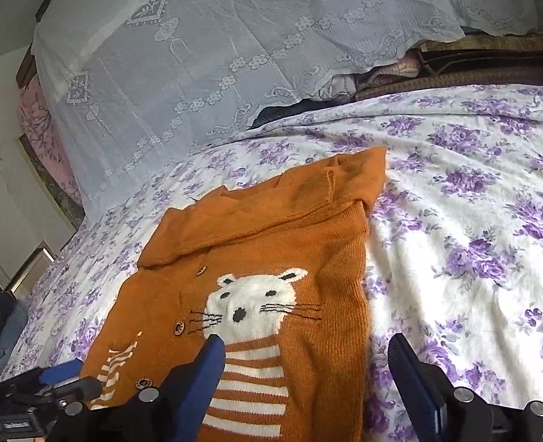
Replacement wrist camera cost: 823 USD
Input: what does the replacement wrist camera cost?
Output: The replacement wrist camera costs 823 USD.
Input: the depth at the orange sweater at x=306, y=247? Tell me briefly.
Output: 8.5 in from the camera.
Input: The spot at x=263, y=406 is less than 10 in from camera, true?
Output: Yep.
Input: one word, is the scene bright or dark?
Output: Bright
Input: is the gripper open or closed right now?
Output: Open
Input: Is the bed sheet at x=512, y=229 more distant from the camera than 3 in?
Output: Yep.
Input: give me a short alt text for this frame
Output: Knit garment on a floral bed
